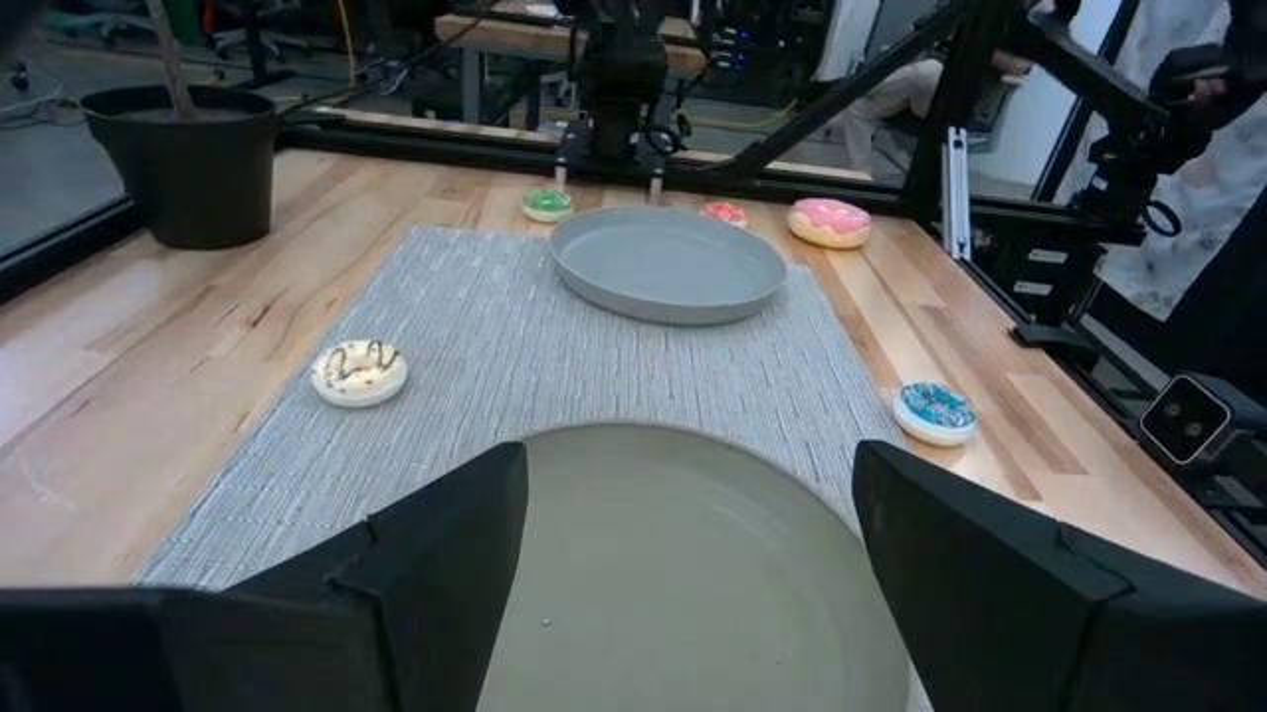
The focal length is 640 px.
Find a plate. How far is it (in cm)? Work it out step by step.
Pixel: (666, 266)
Endpoints: (553, 253), (785, 279)
Size in pixels = √((785 - 553)² + (279 - 253)²) = 233 px
Physical size ≈ 19.4 cm
Distance = focal length × physical size / size in pixels = 640 × 19.4 / 233 = 53.3 cm
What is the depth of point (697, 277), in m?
0.54
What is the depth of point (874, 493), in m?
0.10
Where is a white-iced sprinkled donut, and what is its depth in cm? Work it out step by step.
Pixel: (359, 366)
Endpoints: (311, 373), (406, 373)
Size in pixels = 406 - 311 = 95 px
Physical size ≈ 4.9 cm
Distance = focal length × physical size / size in pixels = 640 × 4.9 / 95 = 33.0 cm
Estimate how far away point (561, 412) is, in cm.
37.1
